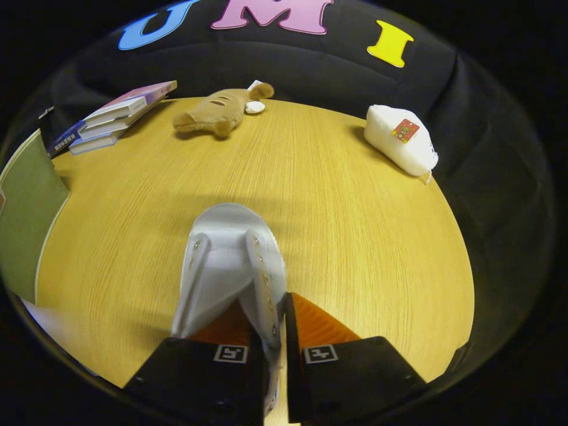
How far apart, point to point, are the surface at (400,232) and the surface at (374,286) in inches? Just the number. 4.3
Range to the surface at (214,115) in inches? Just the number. 11.2
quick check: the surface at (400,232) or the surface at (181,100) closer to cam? surface at (400,232)
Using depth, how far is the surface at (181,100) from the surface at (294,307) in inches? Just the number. 26.2
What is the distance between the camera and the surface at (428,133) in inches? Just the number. 10.4
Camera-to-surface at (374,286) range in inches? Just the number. 7.6
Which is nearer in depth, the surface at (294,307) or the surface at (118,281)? surface at (294,307)
